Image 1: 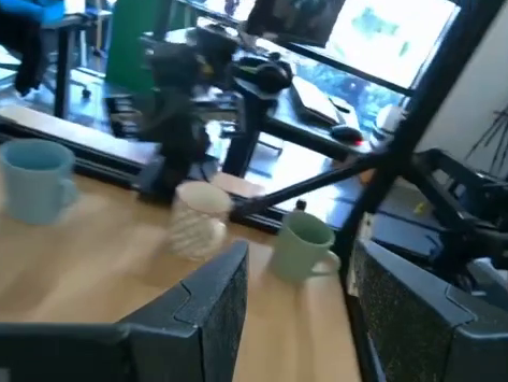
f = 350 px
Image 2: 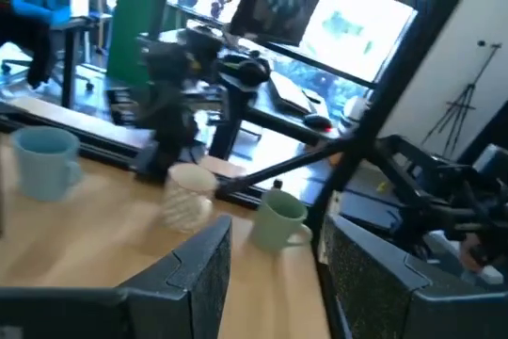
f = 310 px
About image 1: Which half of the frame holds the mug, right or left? Left
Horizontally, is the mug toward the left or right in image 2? Left
